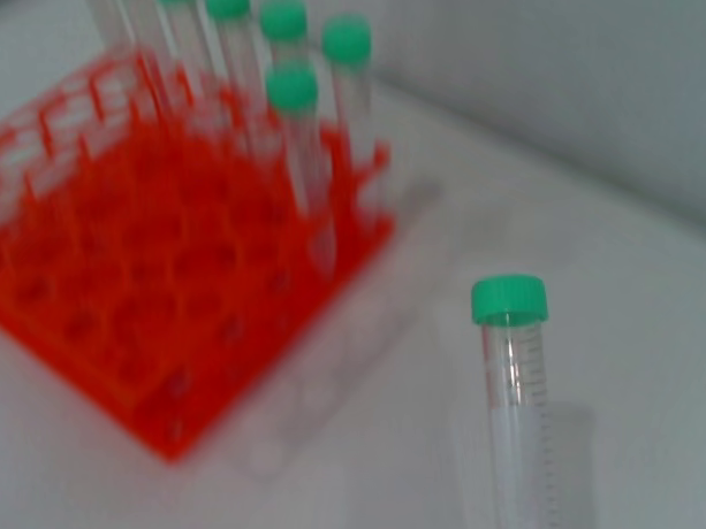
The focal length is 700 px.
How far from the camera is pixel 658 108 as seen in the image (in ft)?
1.182

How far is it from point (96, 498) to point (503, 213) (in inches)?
10.20

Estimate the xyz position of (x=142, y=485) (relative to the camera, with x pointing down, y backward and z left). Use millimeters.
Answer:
(98, -312, 93)

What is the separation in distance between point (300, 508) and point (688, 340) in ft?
0.646

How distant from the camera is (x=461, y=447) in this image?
30.5 centimetres

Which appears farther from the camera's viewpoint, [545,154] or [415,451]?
[545,154]

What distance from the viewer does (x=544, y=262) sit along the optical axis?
1.233 ft

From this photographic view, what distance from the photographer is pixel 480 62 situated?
0.425 metres

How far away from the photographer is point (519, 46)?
0.397 meters

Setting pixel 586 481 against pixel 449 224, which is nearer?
pixel 586 481

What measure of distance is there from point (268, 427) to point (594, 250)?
197 millimetres

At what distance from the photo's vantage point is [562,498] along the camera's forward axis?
11.46 inches

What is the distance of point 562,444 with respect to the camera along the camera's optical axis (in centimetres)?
30.3

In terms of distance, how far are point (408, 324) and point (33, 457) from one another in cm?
18.8

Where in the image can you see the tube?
(523, 412)

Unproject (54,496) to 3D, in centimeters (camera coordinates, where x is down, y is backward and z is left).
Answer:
(10.3, -31.4, 13.2)

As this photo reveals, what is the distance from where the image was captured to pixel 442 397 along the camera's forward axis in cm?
32.2
